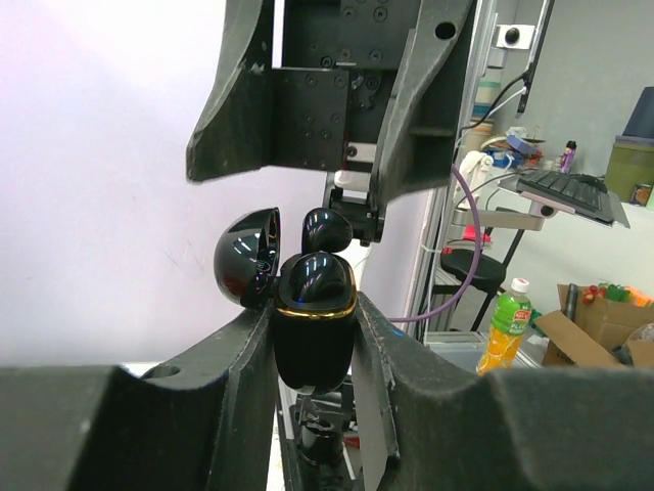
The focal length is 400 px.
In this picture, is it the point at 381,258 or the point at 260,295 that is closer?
the point at 260,295

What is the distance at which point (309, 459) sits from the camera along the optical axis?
0.57 m

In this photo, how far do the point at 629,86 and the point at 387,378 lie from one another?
3.17 metres

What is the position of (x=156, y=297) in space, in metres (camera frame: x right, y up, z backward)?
(-0.308, -0.091, -0.760)

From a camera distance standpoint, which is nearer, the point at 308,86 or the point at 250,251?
the point at 250,251

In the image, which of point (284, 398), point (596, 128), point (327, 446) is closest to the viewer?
point (327, 446)

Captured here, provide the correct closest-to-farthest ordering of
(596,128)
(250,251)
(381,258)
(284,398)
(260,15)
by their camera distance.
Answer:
(250,251), (260,15), (284,398), (381,258), (596,128)

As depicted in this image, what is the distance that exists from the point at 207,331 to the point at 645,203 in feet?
7.71

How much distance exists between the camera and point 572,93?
2780 millimetres

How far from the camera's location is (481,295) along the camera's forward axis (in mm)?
2048

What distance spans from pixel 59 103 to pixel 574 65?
3254 millimetres

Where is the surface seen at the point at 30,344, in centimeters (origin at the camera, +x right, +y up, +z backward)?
(-54.4, -17.9, -74.5)

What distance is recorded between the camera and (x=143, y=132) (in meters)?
0.65

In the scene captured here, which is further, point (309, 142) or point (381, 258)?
point (381, 258)

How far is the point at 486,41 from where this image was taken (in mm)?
682

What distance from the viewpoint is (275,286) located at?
4.84 inches

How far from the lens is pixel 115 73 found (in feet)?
2.02

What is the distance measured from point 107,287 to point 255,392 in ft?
2.48

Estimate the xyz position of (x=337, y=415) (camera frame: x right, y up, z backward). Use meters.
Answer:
(0.024, -0.215, -0.516)

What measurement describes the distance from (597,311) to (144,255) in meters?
2.01

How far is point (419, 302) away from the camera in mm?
847

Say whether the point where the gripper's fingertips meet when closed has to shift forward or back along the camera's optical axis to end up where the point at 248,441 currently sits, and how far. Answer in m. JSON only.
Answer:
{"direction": "back", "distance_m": 0.075}

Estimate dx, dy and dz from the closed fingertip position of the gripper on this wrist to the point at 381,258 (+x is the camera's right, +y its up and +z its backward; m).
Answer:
(0.130, -0.001, -0.677)

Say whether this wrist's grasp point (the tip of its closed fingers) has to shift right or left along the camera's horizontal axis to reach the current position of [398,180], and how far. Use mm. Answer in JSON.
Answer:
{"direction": "right", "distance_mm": 31}

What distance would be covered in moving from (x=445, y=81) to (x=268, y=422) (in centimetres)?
15.4

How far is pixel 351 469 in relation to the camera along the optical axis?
577 mm

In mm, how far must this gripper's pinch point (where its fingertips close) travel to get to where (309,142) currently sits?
93
